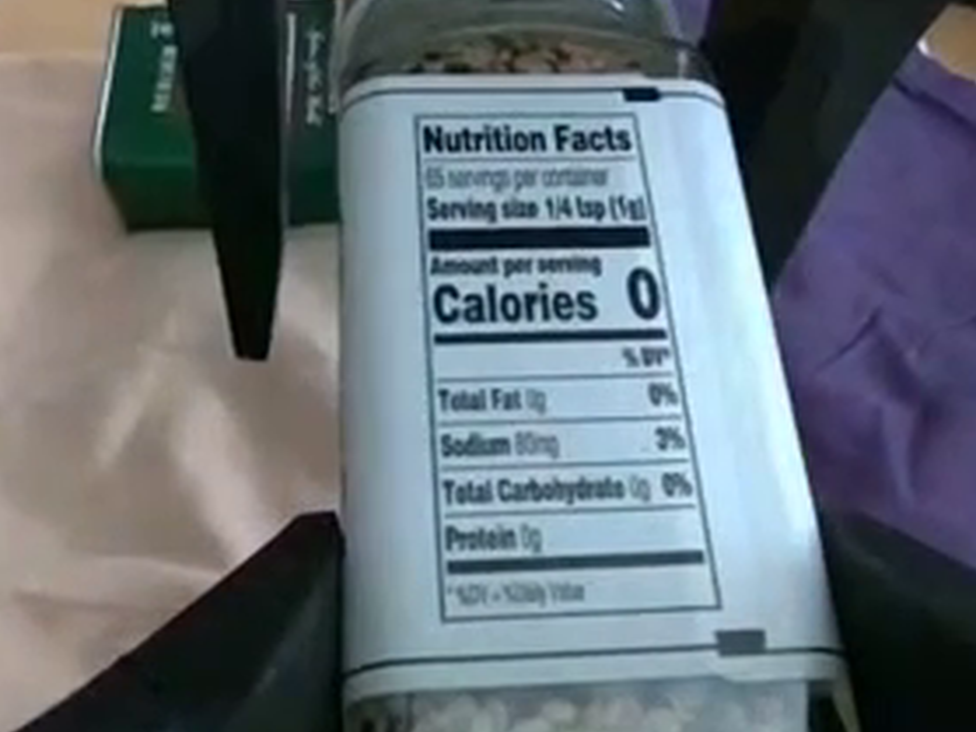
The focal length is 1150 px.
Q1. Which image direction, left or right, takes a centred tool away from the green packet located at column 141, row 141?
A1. right

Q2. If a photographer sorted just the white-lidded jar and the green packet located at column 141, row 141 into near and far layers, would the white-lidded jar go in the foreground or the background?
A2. the foreground

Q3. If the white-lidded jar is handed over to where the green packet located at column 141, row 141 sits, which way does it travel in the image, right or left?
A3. left

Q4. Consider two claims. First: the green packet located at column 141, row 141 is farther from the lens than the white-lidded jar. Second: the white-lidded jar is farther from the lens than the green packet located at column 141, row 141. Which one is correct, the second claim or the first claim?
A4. the first claim

